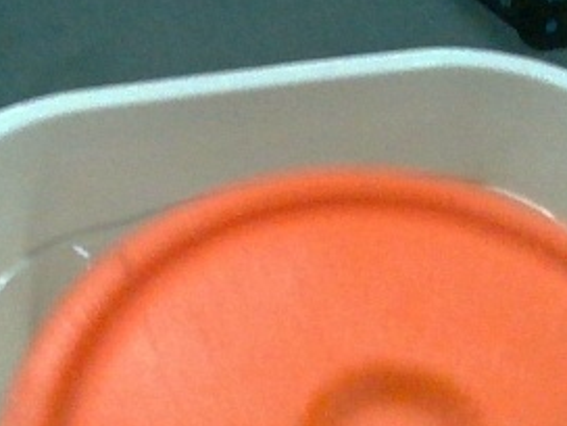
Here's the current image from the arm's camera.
depth from camera for the box located at (182,90)
Report lengths in cm. Leave out the unit.
Answer: 27.0
Would you say pixel (509,151) or pixel (294,46) is farther from the camera?
Answer: pixel (294,46)
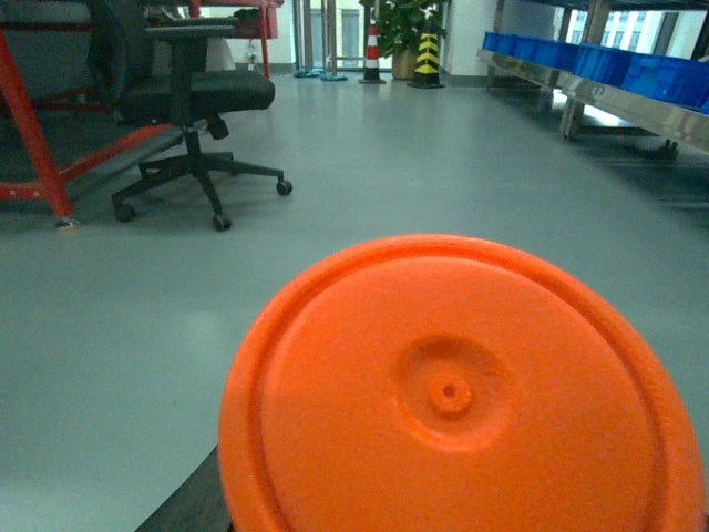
depth from camera for the big round orange lid located at (460,388)
Report lengths in cm. Leave out the unit.
Answer: 7.4
Would you say pixel (37,188) or pixel (496,406) is farther from the camera?
Answer: pixel (37,188)
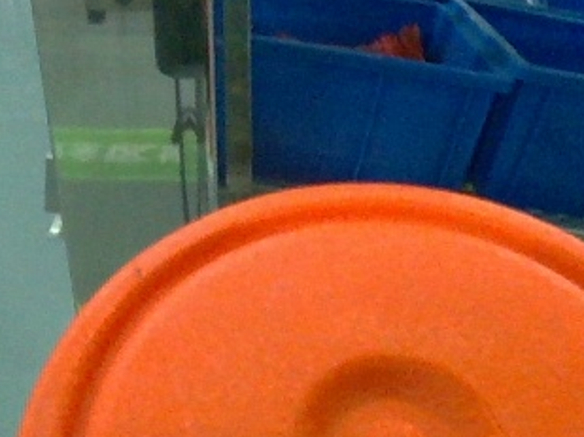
depth from camera for pixel (403,14)
Report lengths in cm. Leave out the unit.
Answer: 112.5
Would you say pixel (201,294) or pixel (475,108) is farther from the camera?
Answer: pixel (475,108)
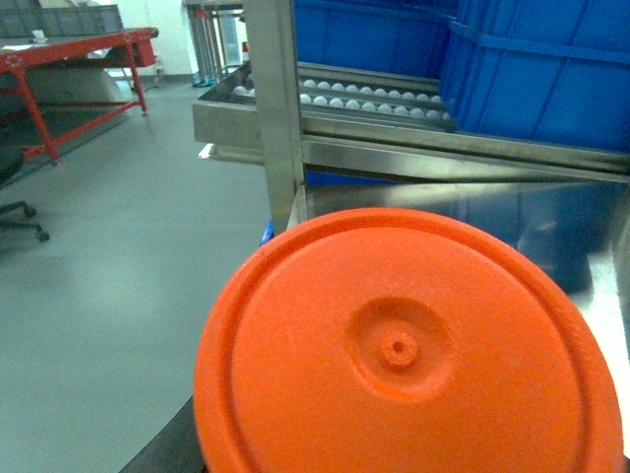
depth from camera for pixel (579,175)
Report lengths in cm. Leave out the unit.
Answer: 66.3
Would you say pixel (209,101) or the orange disc located at (404,345) is farther from the camera?
Answer: pixel (209,101)
